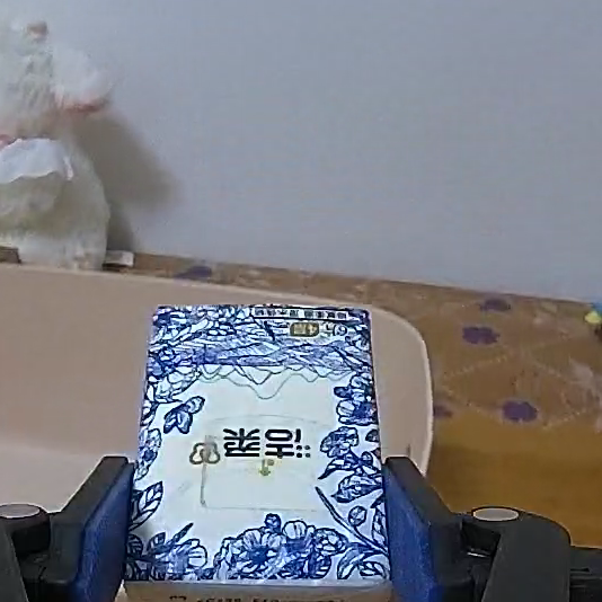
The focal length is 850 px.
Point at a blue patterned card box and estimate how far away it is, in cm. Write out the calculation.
Pixel: (260, 441)
Opposite edges: (138, 461), (380, 461)
Apparent size = 380 - 138 = 242 px
Real size ≈ 4.0 cm
Distance = focal length · real size / apparent size = 850 · 4.0 / 242 = 14.0 cm
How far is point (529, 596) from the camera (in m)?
0.078
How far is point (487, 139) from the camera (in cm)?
65.4
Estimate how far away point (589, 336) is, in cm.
63.1
